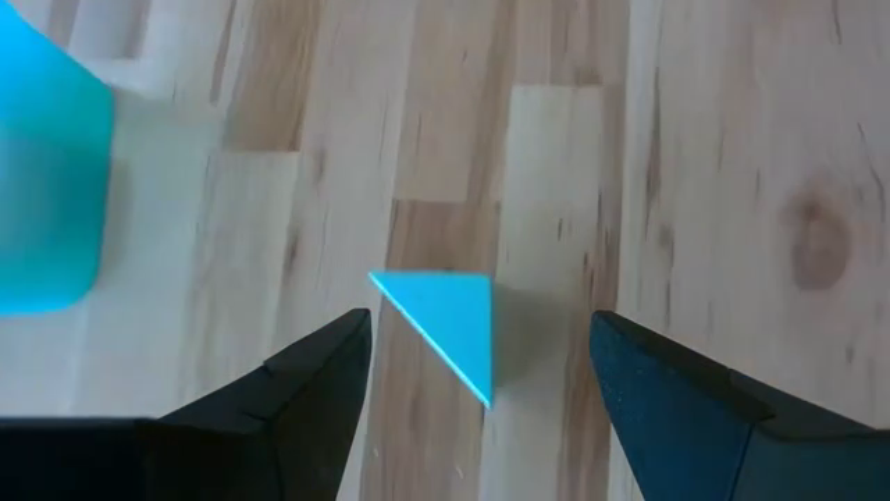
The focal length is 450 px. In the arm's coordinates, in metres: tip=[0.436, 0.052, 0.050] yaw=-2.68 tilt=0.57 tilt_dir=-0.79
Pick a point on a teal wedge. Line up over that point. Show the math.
Teal wedge: at (448, 330)
Going straight down, the gripper lands at: (507, 336)
Offset right in the picture ~ -0.016 m
Offset up in the picture ~ 0.001 m
Picture right, in the arm's axes = (cos(yaw), sin(yaw)) = (cos(-2.68), sin(-2.68)) = (-0.895, -0.445)
Picture up, in the arm's axes = (-sin(yaw), cos(yaw)) = (0.445, -0.895)
Move = offset right * picture right + offset up * picture up = -0.016 * (-0.895, -0.445) + 0.001 * (0.445, -0.895) = (0.015, 0.006) m
Target = tip + move = (0.436, 0.052) + (0.015, 0.006) = (0.451, 0.058) m
Distance to move = sqrt(0.015**2 + 0.006**2) = 0.016 m
Lined up before moving (within 0.02 m)? 0.016 < 0.02, so yes
